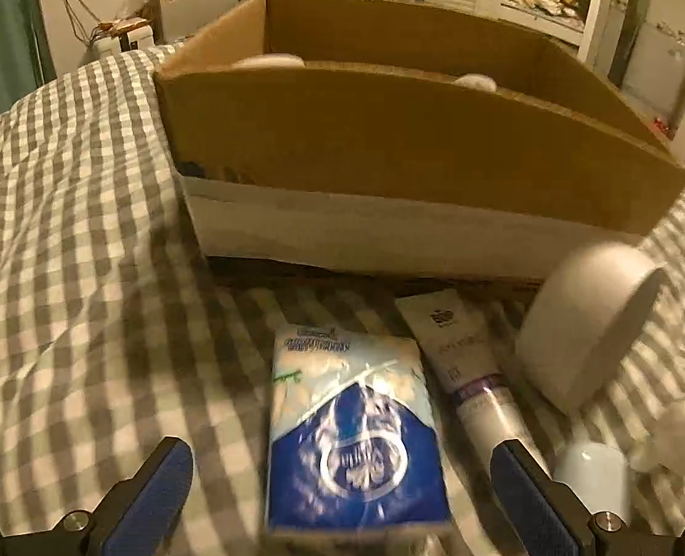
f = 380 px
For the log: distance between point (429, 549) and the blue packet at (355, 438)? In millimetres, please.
approx. 56 millimetres
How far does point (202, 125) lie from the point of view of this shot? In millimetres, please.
approx. 109 millimetres
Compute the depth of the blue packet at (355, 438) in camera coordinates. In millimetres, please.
approx. 101 millimetres
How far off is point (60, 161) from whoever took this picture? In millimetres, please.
approx. 236 millimetres
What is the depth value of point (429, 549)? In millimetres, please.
approx. 106 millimetres
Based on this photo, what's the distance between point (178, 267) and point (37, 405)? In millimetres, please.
approx. 93 millimetres
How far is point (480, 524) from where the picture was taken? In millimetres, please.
approx. 116 millimetres
